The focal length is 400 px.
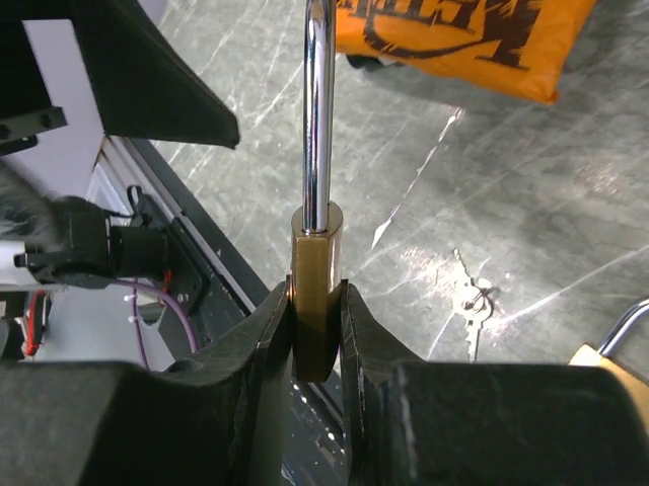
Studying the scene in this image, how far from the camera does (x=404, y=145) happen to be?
29.9cm

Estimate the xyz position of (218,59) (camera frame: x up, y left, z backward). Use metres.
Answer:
(0.215, 0.134, -0.469)

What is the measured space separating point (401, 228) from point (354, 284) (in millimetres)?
59

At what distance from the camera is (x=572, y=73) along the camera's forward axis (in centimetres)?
23.1

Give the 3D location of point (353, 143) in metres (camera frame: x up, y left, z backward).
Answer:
(0.081, -0.018, -0.331)

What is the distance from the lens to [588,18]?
0.227m

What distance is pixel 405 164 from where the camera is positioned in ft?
0.977

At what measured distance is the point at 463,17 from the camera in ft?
0.719

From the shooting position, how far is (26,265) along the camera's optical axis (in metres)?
0.370

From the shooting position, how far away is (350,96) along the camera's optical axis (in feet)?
1.102

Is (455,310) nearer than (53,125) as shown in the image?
No

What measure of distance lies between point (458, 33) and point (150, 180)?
466 millimetres

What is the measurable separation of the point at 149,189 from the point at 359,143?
0.356m

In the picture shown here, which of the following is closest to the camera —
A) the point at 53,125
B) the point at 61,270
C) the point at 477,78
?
the point at 53,125

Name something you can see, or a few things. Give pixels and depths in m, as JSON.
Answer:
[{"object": "orange bag", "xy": [456, 41], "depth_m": 0.221}, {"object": "brass padlock", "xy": [316, 334], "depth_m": 0.117}, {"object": "key", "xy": [472, 299], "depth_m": 0.259}]

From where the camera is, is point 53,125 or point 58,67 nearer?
point 53,125

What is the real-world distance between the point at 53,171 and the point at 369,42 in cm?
61.1

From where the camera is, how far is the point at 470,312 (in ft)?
0.848
